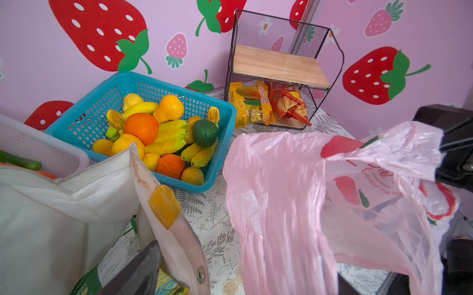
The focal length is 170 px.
Getting the dark green fruit at (x=206, y=130) to the blue basket at (x=81, y=126) means moving it which way on screen, right or left?
Answer: Left
Considering the gripper fingers open to 0.1 m, is the dark green fruit at (x=206, y=130) too wide to fit between them? Answer yes or no.
Answer: No
The dark green fruit at (x=206, y=130) is the target. Which way does the bag at (x=64, y=219) have to move in the image to reach it, right or left?
Answer: Right
If someone dragged the bag at (x=64, y=219) to the blue basket at (x=81, y=126), would that drag bring the object closer to the camera or farther from it?
Answer: Farther
To be placed on the blue basket at (x=81, y=126), does the bag at (x=64, y=219) have to go down or up in the frame?
Answer: Up
The dark green fruit at (x=206, y=130) is where the bag at (x=64, y=219) needs to go. Does it have to move closer to the camera or farther from the camera?
Answer: Farther
